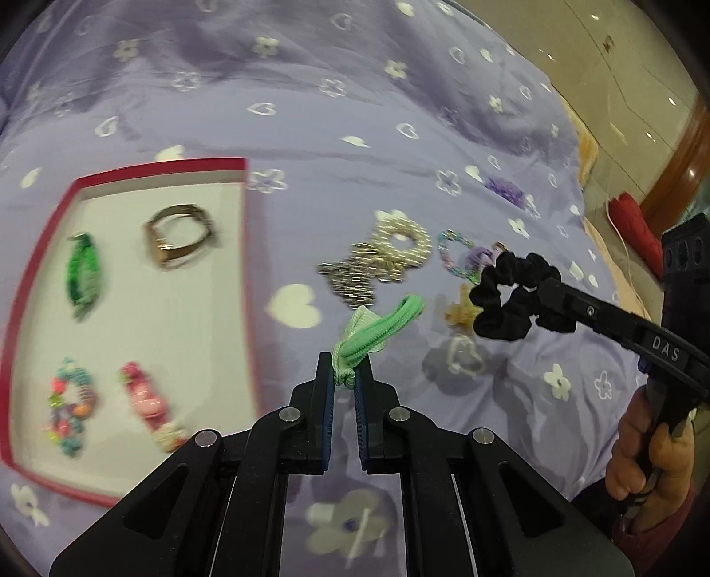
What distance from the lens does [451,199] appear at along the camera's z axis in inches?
13.28

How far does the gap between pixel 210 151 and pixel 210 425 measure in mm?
298

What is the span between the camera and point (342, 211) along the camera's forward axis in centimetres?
26.8

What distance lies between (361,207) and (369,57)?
0.36 metres

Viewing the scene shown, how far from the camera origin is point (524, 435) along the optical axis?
6.45 inches

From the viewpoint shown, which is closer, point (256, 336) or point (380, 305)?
point (256, 336)

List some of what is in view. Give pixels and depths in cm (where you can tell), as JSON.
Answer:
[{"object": "multicoloured bead bracelet", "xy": [69, 406]}, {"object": "pink decorated hair clip", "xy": [148, 406], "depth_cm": 11.8}, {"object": "mint-green elastic hair tie", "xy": [377, 335]}, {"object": "green beaded bracelet", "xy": [82, 279]}, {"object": "white floor", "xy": [174, 318], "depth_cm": 16.4}, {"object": "amber-coloured clip", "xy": [461, 310], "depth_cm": 21.5}]

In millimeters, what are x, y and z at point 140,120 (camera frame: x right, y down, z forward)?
(-282, -238, 245)

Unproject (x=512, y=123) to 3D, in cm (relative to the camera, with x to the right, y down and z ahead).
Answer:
(40.3, -39.9, 46.5)

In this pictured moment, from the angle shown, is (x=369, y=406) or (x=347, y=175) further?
(x=347, y=175)

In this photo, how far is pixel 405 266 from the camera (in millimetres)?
245

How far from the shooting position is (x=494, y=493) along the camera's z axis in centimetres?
4.4

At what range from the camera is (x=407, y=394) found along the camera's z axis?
17.2 cm

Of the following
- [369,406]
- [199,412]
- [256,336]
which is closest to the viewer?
[369,406]

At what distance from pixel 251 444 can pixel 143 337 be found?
138 mm

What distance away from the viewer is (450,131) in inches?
18.14

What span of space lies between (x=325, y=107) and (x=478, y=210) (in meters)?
0.28

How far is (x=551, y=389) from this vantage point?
20.0 centimetres
